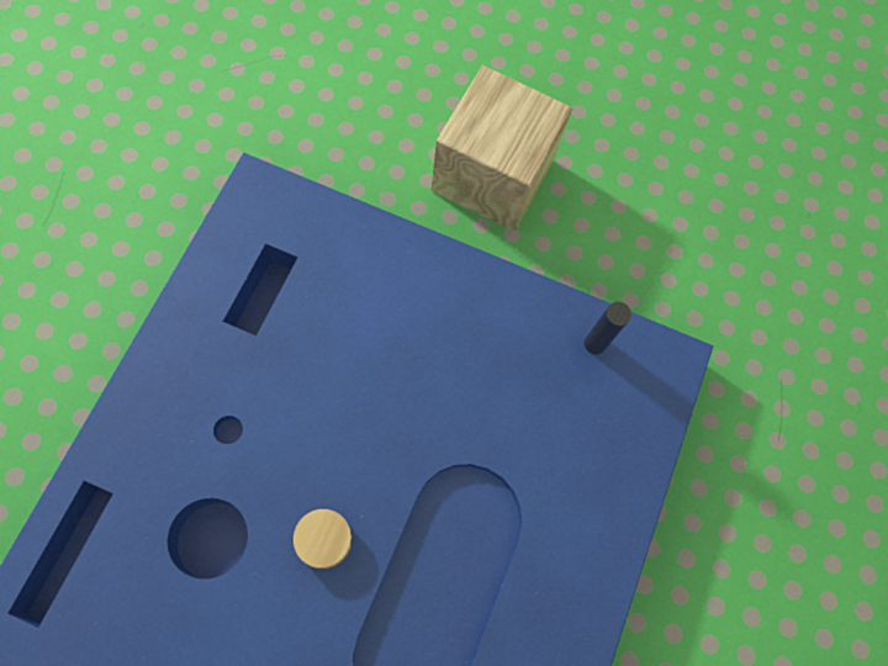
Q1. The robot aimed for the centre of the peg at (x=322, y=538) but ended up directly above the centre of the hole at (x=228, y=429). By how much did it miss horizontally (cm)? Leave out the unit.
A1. 5

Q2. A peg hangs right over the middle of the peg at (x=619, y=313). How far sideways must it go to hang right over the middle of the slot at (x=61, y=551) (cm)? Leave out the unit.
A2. 19

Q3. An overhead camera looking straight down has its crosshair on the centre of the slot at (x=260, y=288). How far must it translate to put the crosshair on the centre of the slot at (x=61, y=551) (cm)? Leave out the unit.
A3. 11

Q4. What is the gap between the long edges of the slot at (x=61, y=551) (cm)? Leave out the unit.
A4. 1

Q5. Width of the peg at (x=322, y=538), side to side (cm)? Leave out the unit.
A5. 2

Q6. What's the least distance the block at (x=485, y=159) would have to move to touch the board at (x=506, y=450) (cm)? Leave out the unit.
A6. 2

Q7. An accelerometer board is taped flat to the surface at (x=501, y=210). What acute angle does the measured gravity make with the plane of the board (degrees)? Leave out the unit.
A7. 0

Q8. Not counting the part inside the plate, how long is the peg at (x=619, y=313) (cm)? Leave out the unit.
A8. 3

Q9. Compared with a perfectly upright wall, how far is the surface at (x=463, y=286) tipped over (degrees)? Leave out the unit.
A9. 90

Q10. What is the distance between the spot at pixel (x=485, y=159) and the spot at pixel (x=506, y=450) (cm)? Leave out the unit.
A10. 10

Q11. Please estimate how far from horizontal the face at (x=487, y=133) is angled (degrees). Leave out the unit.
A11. 0

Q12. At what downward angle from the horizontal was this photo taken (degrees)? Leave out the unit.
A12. 71

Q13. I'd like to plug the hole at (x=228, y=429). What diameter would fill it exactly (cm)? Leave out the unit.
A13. 1

